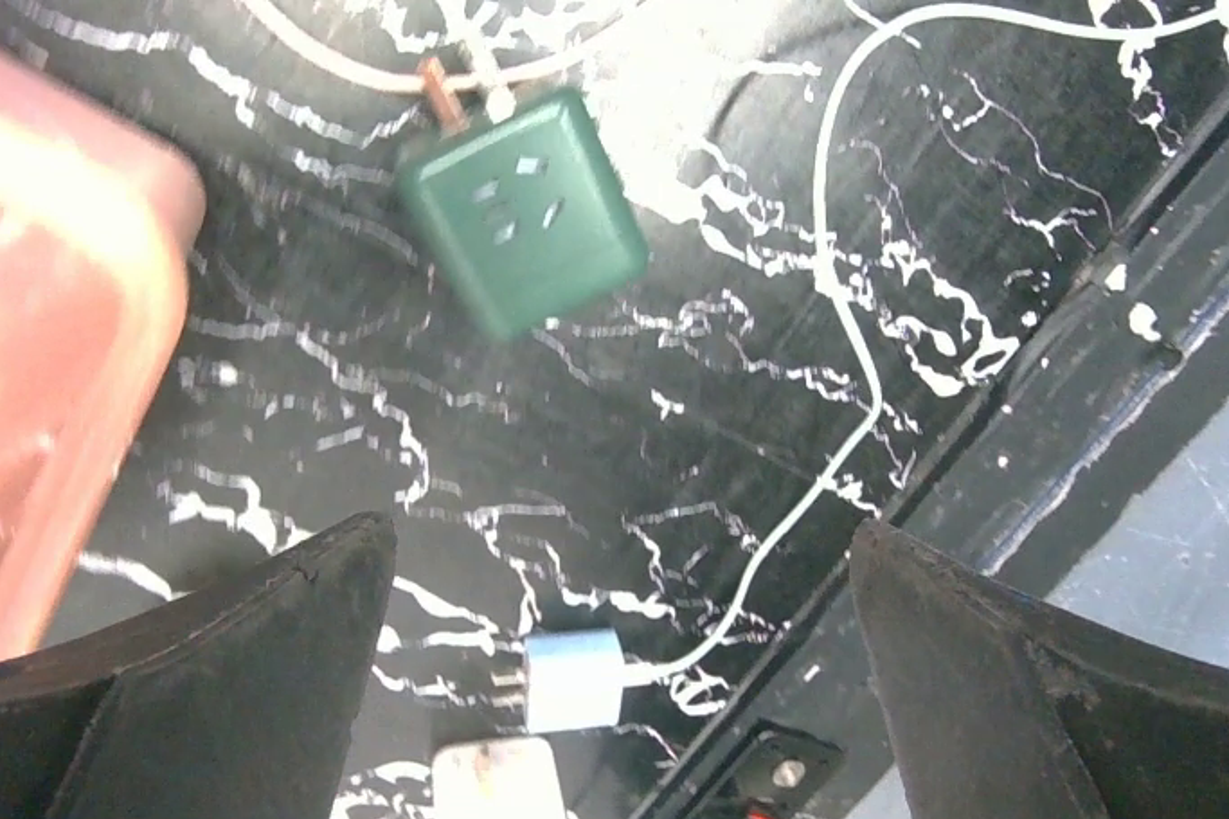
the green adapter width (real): 5.5 centimeters
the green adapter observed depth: 20.9 centimeters
